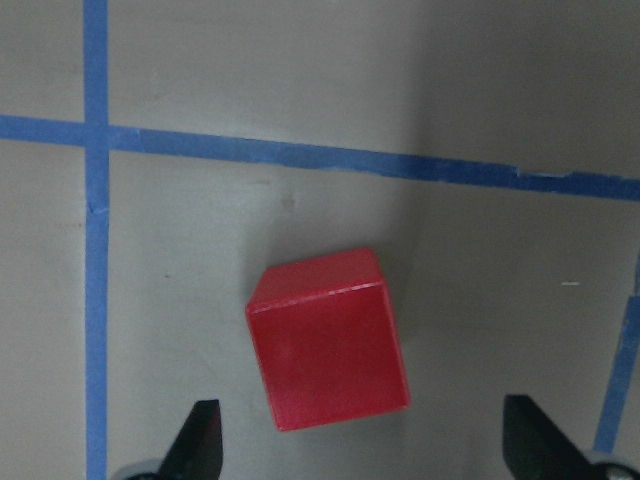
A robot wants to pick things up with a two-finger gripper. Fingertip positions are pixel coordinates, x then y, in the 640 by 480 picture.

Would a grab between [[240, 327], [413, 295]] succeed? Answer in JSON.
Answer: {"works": true}

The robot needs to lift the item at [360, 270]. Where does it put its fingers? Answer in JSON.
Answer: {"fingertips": [[242, 342], [417, 307]]}

